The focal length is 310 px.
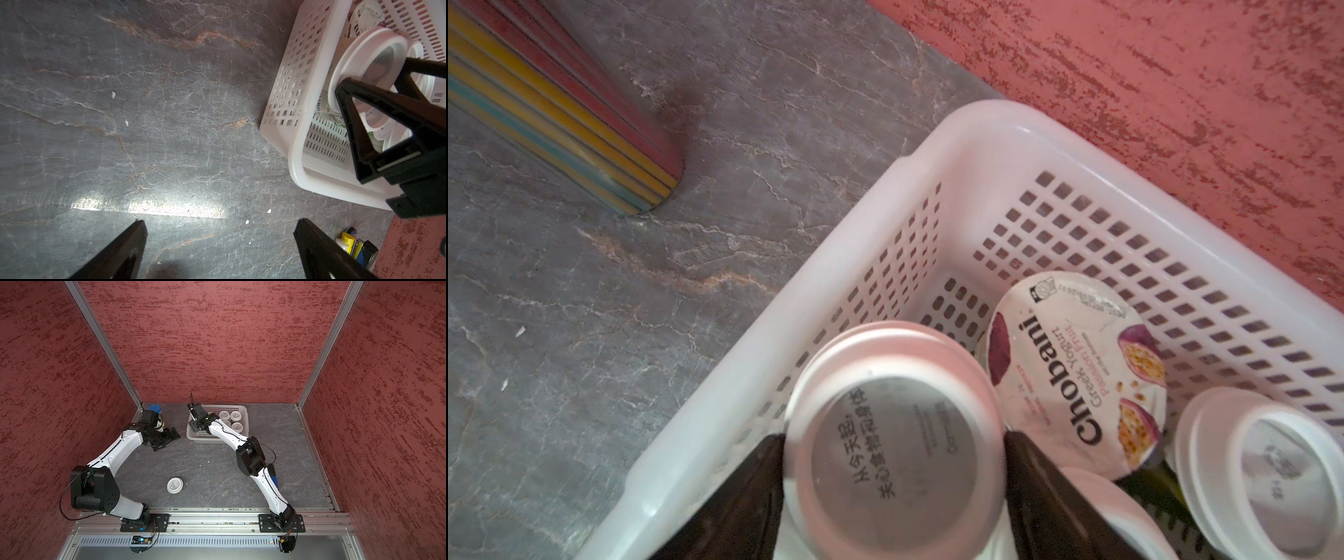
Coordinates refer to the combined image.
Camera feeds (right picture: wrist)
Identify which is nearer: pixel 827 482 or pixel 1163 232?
pixel 827 482

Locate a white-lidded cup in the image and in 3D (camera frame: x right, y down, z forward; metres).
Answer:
[892,484], at (0.001, 0.058, 0.093)

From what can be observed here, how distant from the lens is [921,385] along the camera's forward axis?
0.304 feet

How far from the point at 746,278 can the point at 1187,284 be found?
253mm

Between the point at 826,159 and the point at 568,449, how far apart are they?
0.776 ft

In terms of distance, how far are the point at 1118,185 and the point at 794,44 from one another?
28.4 cm

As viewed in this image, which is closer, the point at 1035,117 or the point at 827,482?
the point at 827,482

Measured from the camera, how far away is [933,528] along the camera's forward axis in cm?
8.8

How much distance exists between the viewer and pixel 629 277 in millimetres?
211

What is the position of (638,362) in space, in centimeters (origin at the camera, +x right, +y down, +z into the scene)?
(-15.8, 5.1, 19.7)

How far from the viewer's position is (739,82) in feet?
0.872

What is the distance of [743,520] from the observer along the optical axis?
71 millimetres

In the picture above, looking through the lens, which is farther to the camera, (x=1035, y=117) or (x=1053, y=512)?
(x=1035, y=117)

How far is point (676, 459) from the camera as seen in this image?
0.311 ft

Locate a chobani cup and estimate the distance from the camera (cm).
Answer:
(1073, 378), 15.9 cm

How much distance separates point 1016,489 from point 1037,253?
0.137 metres

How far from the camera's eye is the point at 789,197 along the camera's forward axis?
0.789 ft

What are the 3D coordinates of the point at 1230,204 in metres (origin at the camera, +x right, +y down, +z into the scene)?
(0.289, -0.056, 0.266)

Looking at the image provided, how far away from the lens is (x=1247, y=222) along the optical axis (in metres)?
0.269
